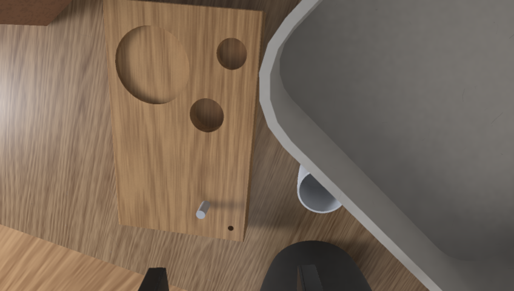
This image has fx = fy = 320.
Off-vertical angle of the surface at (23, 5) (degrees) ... 0
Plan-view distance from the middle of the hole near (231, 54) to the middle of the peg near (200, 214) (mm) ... 102
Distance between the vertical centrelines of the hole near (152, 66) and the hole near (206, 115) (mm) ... 44
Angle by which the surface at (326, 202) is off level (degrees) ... 88
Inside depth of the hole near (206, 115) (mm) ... 12
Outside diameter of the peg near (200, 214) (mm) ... 6
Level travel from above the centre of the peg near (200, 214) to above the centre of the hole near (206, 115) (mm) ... 63
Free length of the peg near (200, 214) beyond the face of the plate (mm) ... 13
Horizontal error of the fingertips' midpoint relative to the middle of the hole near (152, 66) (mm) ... 101
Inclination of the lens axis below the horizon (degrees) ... 70
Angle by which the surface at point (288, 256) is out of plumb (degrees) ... 11
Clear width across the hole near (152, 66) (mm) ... 46
